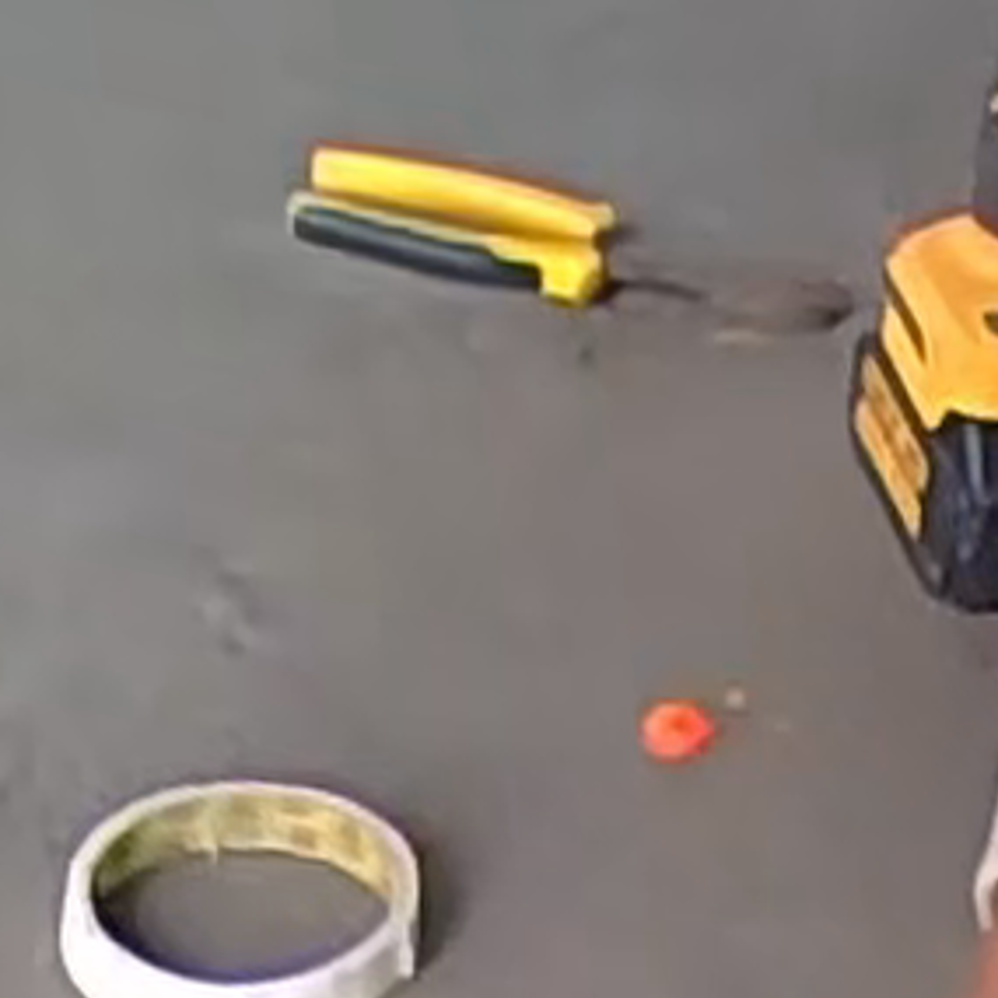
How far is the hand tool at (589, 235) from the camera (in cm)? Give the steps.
Edge pixels: (296, 188), (854, 311)
Physical size across the view ~ 21.4 cm
Size in the image = sqrt((854 - 296)**2 + (311 - 188)**2) = 571 px
Focal length ~ 2710 px
Distance from the camera = focal length * physical size / size in the image = 2710 * 21.4 / 571 = 101.6 cm
